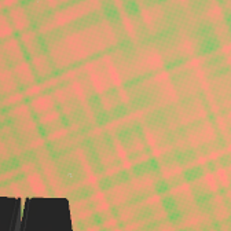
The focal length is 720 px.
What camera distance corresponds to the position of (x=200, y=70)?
30.9cm

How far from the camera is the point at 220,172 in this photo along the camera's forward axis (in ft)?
1.058

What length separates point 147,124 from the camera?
31.6 cm

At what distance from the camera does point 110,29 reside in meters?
0.304
